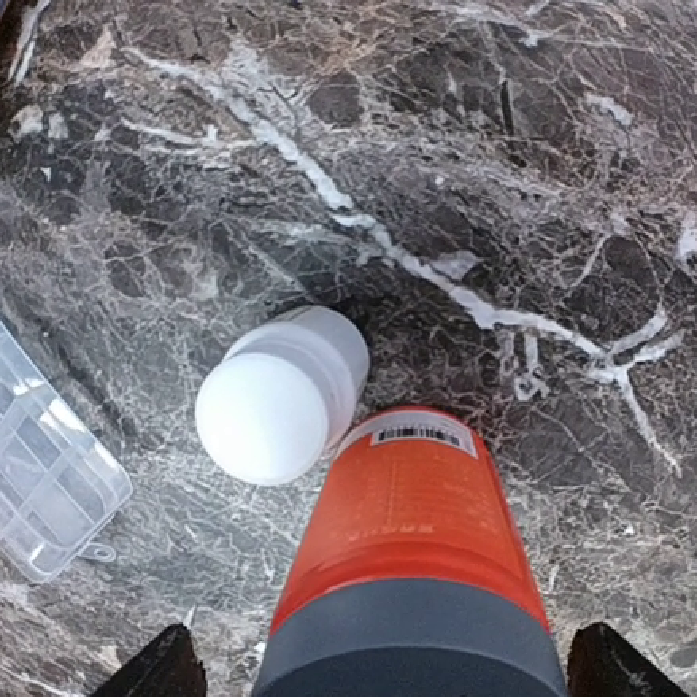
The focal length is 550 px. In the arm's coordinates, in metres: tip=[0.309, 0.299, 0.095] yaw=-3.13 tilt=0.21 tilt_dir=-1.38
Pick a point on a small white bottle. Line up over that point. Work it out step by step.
Small white bottle: pixel (275, 405)
Spot straight below the gripper: (396, 483)
Offset right in the picture ≈ -0.022 m
Offset up in the picture ≈ 0.043 m
Picture right, in the arm's axes = (cos(yaw), sin(yaw)) = (cos(-3.13), sin(-3.13)) = (-1.000, -0.012)
Picture up, in the arm's axes = (-sin(yaw), cos(yaw)) = (0.012, -1.000)
Move = offset right * picture right + offset up * picture up = -0.022 * (-1.000, -0.012) + 0.043 * (0.012, -1.000) = (0.023, -0.043) m
Goal = tip + move = (0.309, 0.299) + (0.023, -0.043) = (0.332, 0.256) m
Length of the move = sqrt(0.023^2 + (-0.043)^2) = 0.049 m
Lined up already (within 0.02 m)? 0.049 >= 0.02, so no
